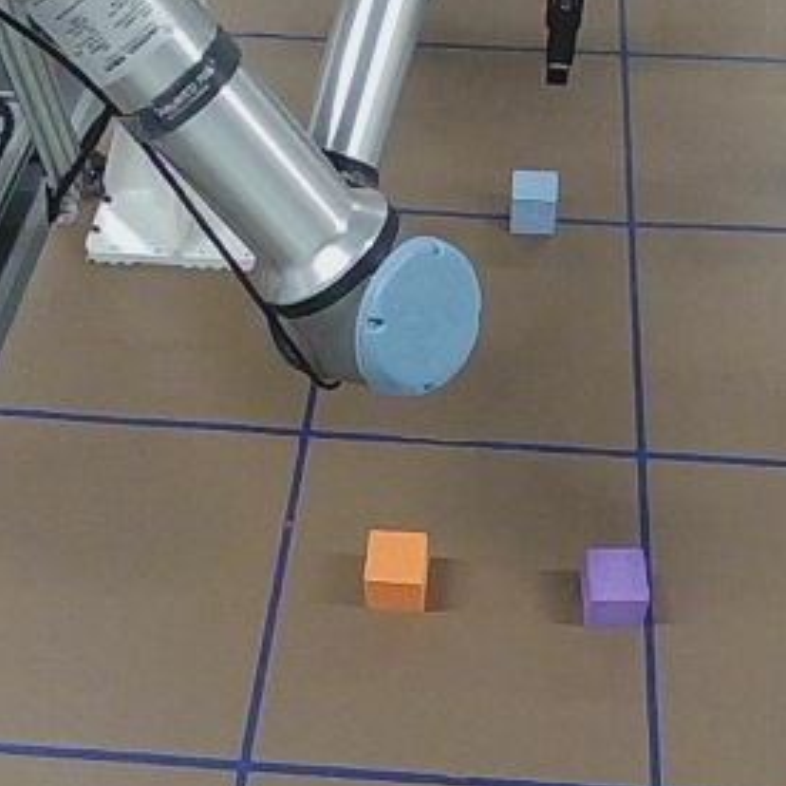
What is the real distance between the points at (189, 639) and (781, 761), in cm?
60.7
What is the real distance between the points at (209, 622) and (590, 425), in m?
0.497
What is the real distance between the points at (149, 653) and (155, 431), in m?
0.291
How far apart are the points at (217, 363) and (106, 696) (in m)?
0.442
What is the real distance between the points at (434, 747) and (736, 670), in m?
0.319
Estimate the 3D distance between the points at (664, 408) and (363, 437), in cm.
36.5
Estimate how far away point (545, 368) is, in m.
1.307
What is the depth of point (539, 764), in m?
1.021
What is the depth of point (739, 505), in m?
1.192
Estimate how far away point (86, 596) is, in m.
1.123
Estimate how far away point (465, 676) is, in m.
1.071
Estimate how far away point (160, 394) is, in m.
1.278
